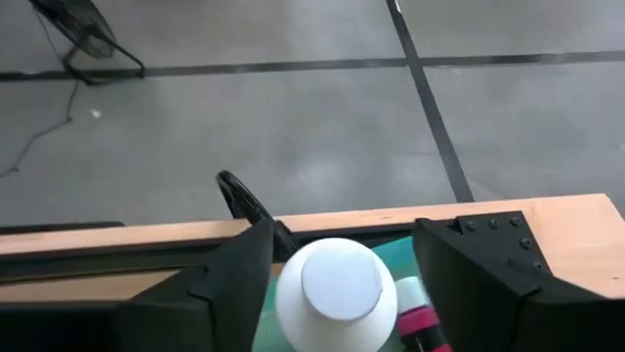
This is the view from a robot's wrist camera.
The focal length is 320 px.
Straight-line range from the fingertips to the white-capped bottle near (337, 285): 19 millimetres.
